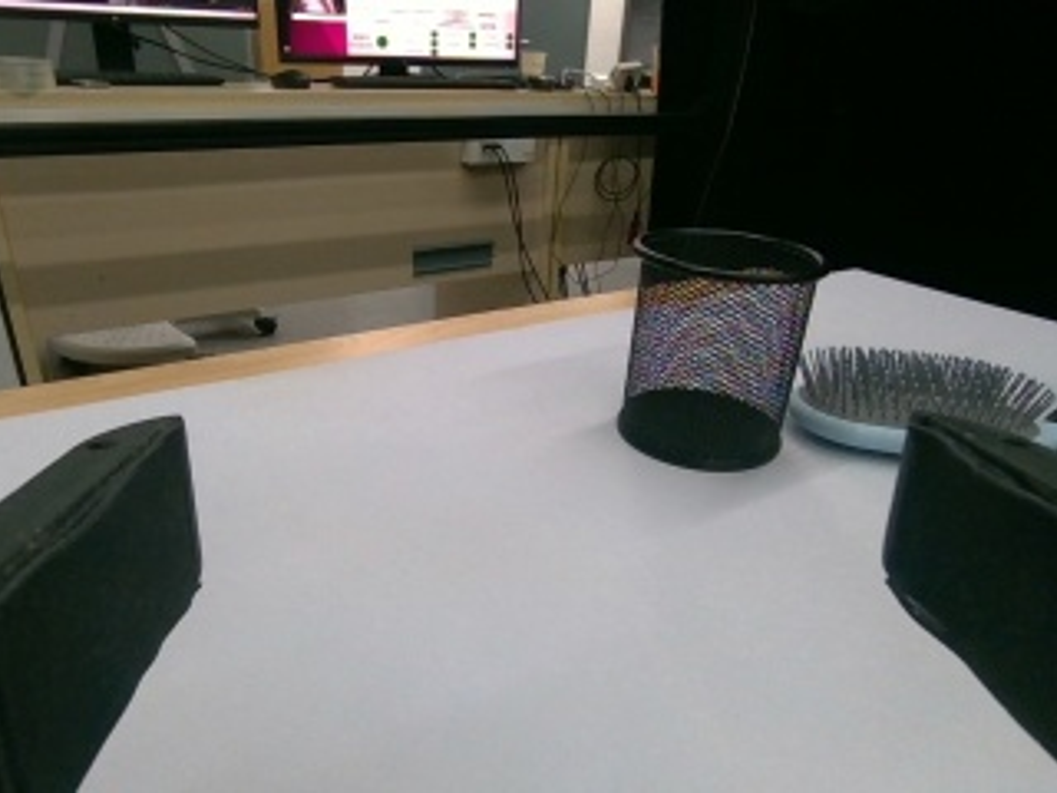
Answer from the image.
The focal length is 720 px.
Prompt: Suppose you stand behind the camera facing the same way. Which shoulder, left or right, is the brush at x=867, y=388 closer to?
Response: right

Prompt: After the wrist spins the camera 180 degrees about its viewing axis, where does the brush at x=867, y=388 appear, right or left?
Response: left

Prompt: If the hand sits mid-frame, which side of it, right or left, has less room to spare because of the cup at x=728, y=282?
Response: right

